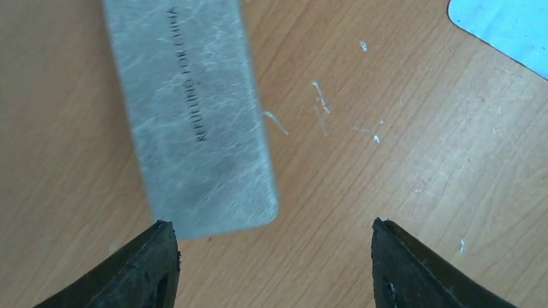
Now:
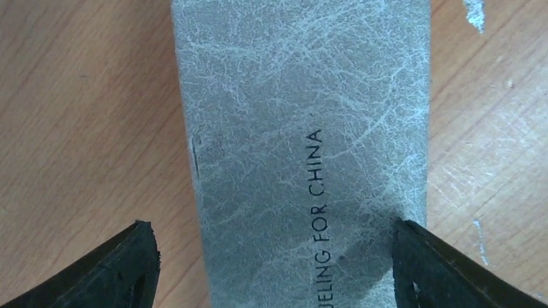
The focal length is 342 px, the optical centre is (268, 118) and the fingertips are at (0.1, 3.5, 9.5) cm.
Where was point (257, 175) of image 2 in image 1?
[145, 37]
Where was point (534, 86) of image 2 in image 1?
out of view
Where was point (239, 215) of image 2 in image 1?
[139, 62]
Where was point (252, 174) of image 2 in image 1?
[142, 36]
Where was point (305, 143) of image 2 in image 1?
[167, 15]
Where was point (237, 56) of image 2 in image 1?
out of view
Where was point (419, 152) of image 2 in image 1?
[231, 12]
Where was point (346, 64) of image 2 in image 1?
out of view
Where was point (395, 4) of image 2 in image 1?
out of view
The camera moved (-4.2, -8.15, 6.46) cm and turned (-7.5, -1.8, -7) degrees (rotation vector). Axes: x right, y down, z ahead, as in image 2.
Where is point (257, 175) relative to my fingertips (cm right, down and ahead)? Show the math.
Match in image 1: (145, 37)
Lens distortion: small
Without the rotation = (145, 37) rotated by (7.5, 1.8, 7) degrees = (166, -25)
Disparity in y = -25 - 175 = -200 px
Pixels from centre = -25 - 118 = -143 px
Depth = (focal length * move down - pixels from centre * move ahead) / disparity = (342 * (-8.15) - (-143) * 6.46) / (-200) = (-2787.3 - (-923.78)) / (-200) = -1863.52 / (-200) = 9.3 cm
Right of the camera = (x - centre x) * depth / focal length = (257 - 268) * 9.3 / 342 = -0.3 cm
Down from the camera = (y - centre y) * depth / focal length = (175 - 118) * 9.3 / 342 = 1.6 cm
Offset = (right, down, depth) - fingertips = (-0.3, 1.6, 9.3) - (0.1, 3.5, 9.5) = (-0.4, -1.9, -0.2) cm
Between the fingers? maybe
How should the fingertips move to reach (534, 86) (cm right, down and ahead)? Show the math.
Match in image 1: out of view, so can't triangulate
Depth: about 11.6 cm
Right of the camera = (x - centre x) * depth / focal length = (534 - 268) * 11.6 / 342 = 9.0 cm
Down from the camera = (y - centre y) * depth / focal length = (86 - 118) * 11.6 / 342 = -1.1 cm
Offset = (right, down, depth) - fingertips = (9.0, -1.1, 11.6) - (0.1, 3.5, 9.5) = (8.9, -4.6, 2.1) cm
Between the fingers? no
